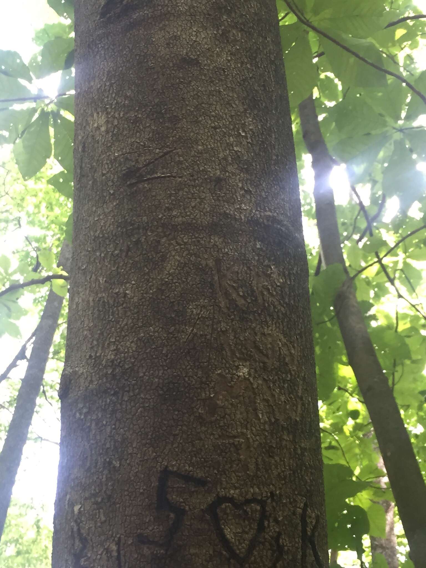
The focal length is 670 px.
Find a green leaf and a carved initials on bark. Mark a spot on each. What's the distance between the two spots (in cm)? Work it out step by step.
Green leaf: at (300, 71), depth ≈ 157.4 cm
Carved initials on bark: at (170, 506), depth ≈ 80.7 cm
Difference across the image ≈ 80.8 cm
Depth difference = 157.4 - 80.7 = 76.7 cm
Distance = sqrt(difference across the image^2 + depth difference^2) = sqrt(80.8^2 + 76.7^2) = 111.4 cm
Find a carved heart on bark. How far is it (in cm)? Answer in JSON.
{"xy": [238, 525], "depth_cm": 80.7}
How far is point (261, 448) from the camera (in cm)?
84.2
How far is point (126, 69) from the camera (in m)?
1.039
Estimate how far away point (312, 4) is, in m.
1.480
